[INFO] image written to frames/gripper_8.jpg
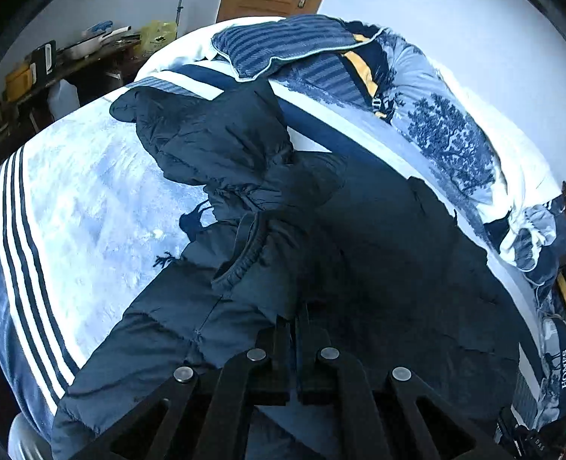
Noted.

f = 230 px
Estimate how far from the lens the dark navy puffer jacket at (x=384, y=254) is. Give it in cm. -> 25.1 centimeters
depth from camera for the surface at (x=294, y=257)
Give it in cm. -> 17.5 centimeters
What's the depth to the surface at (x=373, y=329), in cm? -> 19.1 centimeters
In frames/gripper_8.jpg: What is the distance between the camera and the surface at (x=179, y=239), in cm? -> 23.7 centimeters
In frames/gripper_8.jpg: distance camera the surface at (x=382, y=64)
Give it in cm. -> 54.2 centimeters
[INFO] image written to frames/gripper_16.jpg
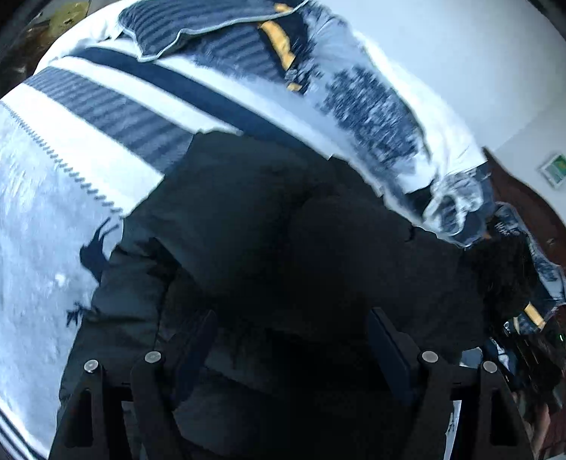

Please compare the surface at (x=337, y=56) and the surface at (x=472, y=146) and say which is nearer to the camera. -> The surface at (x=337, y=56)
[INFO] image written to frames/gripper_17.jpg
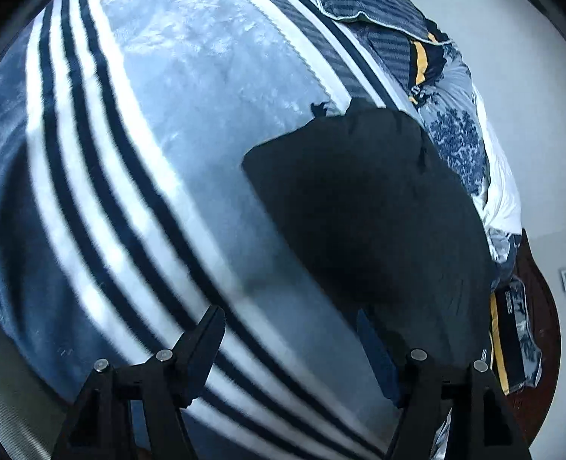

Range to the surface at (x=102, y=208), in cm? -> 9.8 centimeters
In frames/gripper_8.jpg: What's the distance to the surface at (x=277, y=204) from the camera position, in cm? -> 23.4 centimeters
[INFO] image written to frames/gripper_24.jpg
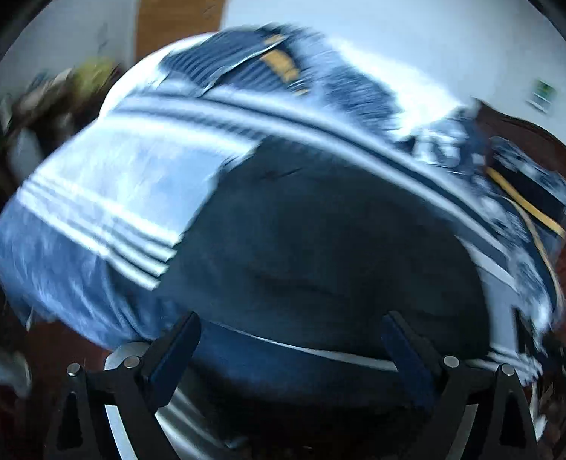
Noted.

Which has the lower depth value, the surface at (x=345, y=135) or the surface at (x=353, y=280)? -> The surface at (x=353, y=280)
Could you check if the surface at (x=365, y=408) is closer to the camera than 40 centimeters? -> Yep
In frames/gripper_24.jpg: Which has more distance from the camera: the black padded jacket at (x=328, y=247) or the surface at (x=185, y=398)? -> The black padded jacket at (x=328, y=247)
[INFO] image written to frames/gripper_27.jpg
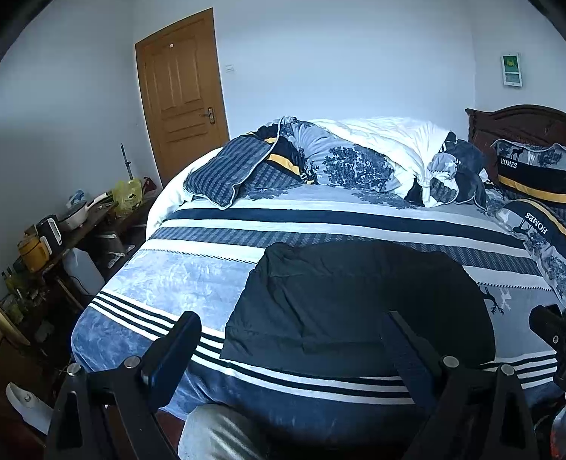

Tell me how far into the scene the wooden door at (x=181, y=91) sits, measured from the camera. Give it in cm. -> 190.3 centimeters
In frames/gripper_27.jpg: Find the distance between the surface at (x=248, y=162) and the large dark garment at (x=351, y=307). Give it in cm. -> 85.5 centimeters
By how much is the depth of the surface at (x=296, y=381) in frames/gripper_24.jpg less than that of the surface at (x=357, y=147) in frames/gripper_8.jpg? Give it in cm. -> 21.9 centimeters
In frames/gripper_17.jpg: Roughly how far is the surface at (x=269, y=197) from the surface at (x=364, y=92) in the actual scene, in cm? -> 33.6 centimeters
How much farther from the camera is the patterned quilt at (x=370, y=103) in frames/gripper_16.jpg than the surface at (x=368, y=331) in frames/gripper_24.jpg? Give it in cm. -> 29.4 centimeters
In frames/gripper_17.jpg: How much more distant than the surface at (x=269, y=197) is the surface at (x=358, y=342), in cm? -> 3.8 centimeters
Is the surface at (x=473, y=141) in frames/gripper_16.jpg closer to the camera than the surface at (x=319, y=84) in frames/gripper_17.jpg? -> Nope
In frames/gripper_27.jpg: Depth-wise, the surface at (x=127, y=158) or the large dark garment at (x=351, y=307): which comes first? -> The large dark garment at (x=351, y=307)
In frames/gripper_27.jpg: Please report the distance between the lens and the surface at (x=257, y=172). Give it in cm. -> 107.3 centimeters
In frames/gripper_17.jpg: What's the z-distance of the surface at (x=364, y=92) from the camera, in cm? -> 35.4 centimeters
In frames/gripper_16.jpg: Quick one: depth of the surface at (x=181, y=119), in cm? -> 31.8 centimeters
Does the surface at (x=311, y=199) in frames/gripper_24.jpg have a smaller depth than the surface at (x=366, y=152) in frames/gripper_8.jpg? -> Yep
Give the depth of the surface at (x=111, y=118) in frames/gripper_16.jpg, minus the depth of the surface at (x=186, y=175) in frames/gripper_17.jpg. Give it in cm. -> 11.7 centimeters
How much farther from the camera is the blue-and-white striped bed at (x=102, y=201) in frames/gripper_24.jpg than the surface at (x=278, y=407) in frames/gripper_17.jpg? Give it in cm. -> 17.4 centimeters
